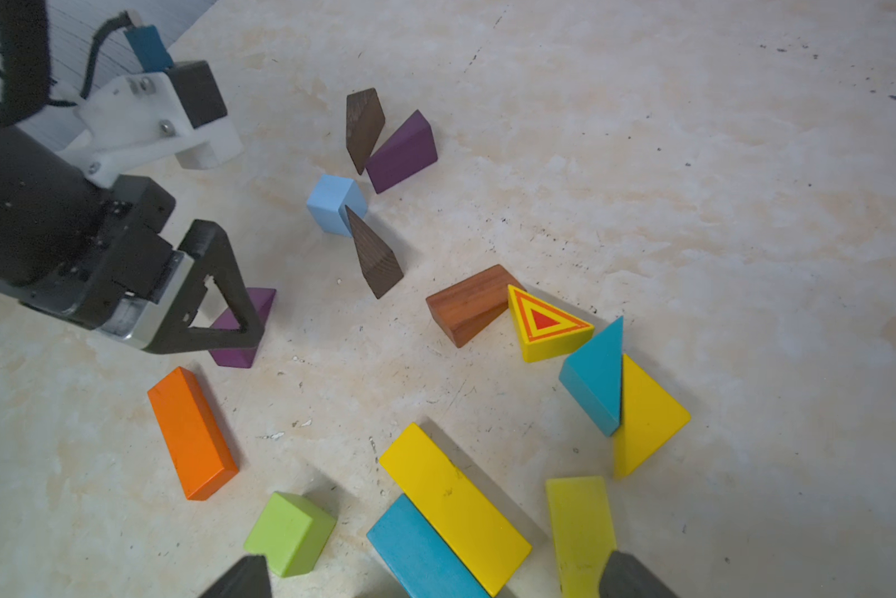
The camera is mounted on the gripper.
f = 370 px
Q: Checking: how far is the red-striped yellow triangle at pixel (545, 327) from the yellow bar at pixel (452, 507)?
Options: 7 cm | 10 cm | 5 cm | 4 cm
A: 10 cm
Q: Pick the farther one: the teal bar at pixel (444, 578) or the reddish-brown block.
Options: the teal bar | the reddish-brown block
A: the reddish-brown block
Q: Give the depth of the teal triangle at pixel (597, 377) relative to the camera.
Options: 10 cm | 19 cm
A: 19 cm
Q: Teleop here, how wide is the yellow bar at pixel (452, 507) so I can set the jaws?
Options: 5 cm | 3 cm
A: 3 cm
Q: farther from camera: the plain yellow triangle at pixel (650, 414) or the light-blue cube at pixel (333, 202)?
Options: the light-blue cube | the plain yellow triangle
A: the light-blue cube
Q: How far does the green cube at pixel (290, 533) lie from the point of view of this shot?
Options: 11 cm | 19 cm
A: 19 cm
